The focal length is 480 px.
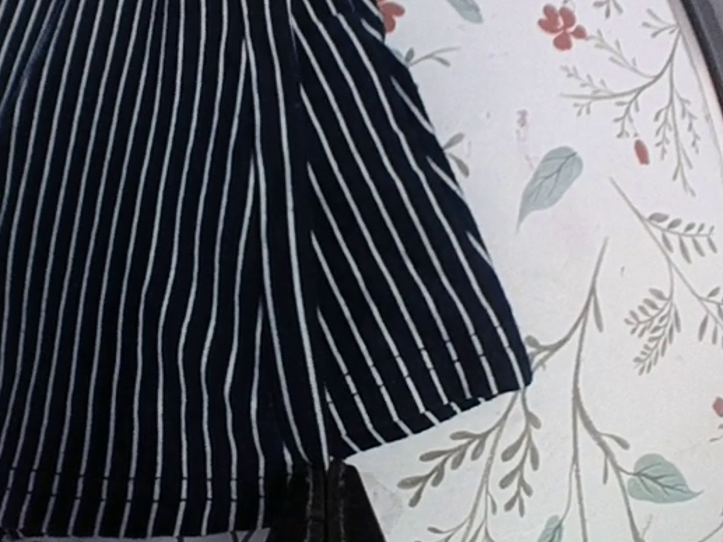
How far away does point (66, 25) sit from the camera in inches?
4.38

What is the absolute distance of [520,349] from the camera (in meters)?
0.121

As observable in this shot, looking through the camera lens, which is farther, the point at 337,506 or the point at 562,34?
the point at 562,34

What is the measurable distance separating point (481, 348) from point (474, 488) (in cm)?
3.8

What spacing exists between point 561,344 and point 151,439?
0.109m

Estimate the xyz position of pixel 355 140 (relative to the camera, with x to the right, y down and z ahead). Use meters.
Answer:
(-0.001, -0.034, 0.120)

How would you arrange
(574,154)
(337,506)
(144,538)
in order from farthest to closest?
(574,154) → (144,538) → (337,506)

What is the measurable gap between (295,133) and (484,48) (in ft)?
0.216

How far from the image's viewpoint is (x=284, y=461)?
0.110 metres

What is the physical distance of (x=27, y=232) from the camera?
10.6cm

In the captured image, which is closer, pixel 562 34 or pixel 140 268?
pixel 140 268

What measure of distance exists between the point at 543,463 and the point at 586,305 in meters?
0.045

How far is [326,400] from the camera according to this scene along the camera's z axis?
11.3cm

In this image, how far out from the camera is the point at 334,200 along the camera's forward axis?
11.8cm

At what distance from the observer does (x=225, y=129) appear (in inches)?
4.59

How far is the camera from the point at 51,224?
10.7cm

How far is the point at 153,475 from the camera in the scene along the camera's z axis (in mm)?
104

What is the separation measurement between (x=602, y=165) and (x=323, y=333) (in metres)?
0.096

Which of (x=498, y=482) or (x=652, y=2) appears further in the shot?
(x=652, y=2)

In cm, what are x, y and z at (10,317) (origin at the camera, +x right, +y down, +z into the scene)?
(-9.3, 1.4, 10.2)

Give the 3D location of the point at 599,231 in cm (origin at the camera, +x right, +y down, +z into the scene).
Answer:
(6.9, -1.1, 12.7)

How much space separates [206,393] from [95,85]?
90 mm

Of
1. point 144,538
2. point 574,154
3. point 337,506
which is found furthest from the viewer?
point 574,154
